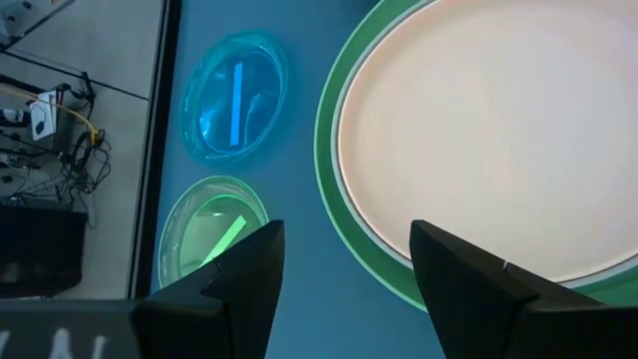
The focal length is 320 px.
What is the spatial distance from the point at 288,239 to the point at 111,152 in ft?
7.655

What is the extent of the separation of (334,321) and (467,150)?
167 millimetres

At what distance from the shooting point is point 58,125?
90.36 inches

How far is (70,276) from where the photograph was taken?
6.615ft

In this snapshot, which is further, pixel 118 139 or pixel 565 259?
pixel 118 139

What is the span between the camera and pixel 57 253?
197.3 cm

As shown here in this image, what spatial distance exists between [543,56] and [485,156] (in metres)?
0.072

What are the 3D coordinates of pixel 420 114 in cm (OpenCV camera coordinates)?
(7.1, -5.0, 23.3)

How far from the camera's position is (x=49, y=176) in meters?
2.435

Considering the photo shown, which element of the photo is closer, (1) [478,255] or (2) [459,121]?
(1) [478,255]

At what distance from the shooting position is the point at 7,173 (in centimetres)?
249.2

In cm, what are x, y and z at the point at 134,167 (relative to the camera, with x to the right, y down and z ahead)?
(-116.6, -9.9, 199.4)

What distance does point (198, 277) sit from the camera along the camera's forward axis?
66mm

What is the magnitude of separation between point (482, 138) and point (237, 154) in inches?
9.32

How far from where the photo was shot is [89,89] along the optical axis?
244.5 centimetres

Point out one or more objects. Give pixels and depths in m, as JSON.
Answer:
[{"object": "lime plate", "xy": [210, 234], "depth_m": 0.345}, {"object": "cream plate", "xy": [498, 130], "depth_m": 0.208}]

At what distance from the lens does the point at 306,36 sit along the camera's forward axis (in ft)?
1.093
